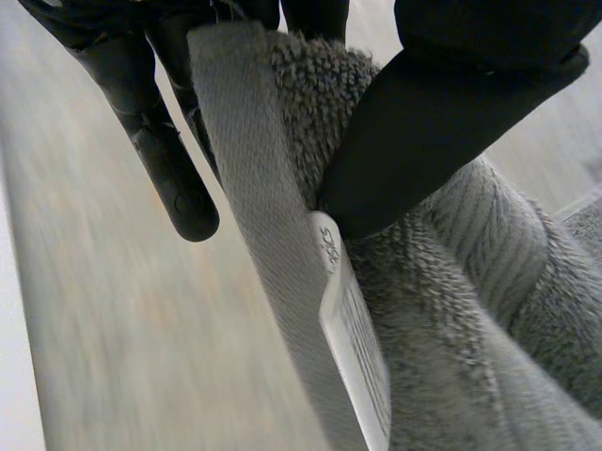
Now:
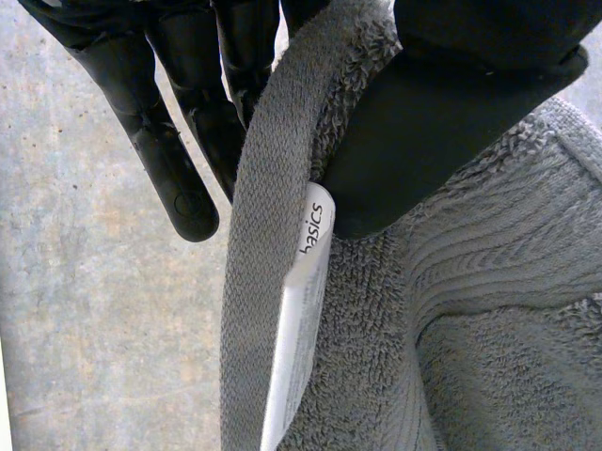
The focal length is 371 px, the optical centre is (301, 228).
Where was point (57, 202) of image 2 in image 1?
[96, 306]
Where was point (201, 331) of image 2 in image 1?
[261, 425]
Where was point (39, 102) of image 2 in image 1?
[69, 208]
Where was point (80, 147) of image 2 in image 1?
[113, 245]
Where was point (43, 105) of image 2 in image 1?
[74, 210]
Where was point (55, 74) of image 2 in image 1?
[83, 177]
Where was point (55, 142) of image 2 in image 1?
[88, 244]
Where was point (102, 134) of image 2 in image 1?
[134, 229]
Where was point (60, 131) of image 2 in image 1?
[92, 232]
